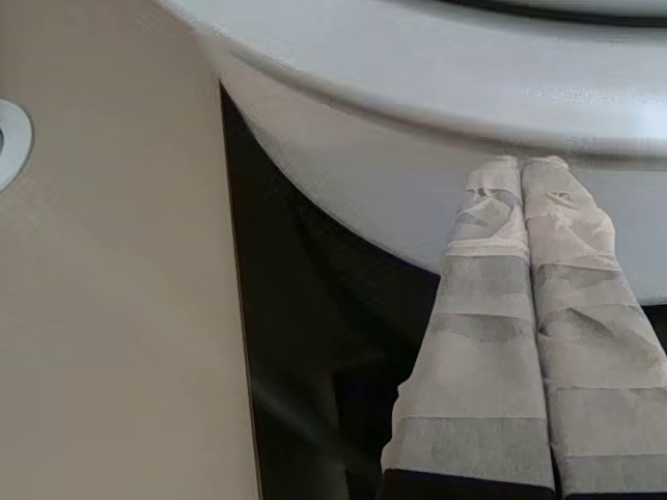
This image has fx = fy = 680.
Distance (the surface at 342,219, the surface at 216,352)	6.6 centimeters.
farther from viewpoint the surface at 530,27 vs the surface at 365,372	The surface at 365,372.
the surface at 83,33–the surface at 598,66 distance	27.6 centimeters.
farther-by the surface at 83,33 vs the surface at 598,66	21.1 centimeters.
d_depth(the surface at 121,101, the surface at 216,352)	5.9 centimeters.
